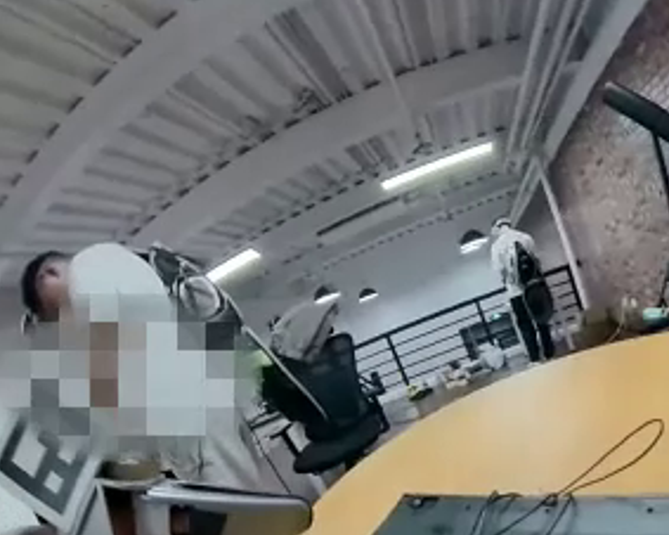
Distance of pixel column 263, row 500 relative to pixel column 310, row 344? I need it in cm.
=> Approx. 217.8 centimetres.
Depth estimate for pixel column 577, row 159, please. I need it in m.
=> Approx. 3.478 metres.
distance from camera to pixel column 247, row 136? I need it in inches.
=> Approx. 139.5 inches.
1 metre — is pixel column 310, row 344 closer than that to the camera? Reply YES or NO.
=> NO.
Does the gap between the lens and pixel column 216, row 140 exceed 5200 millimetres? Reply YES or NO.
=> NO.
